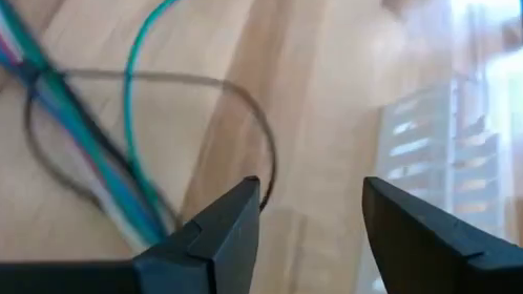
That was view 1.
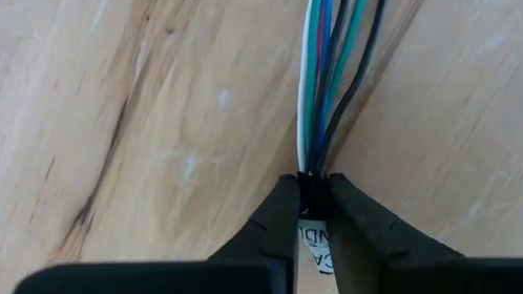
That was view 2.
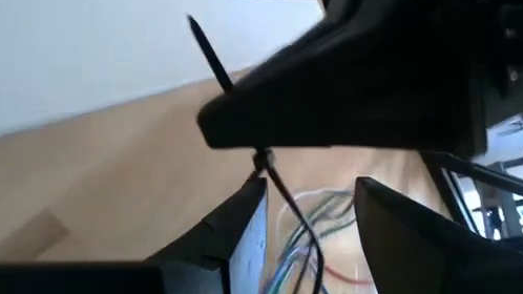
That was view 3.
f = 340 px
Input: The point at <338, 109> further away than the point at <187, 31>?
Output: No.
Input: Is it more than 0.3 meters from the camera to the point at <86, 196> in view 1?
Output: No.
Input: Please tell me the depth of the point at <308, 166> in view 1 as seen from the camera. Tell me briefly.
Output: The camera sees the point at <308, 166> in view 1 at a depth of 0.173 meters.
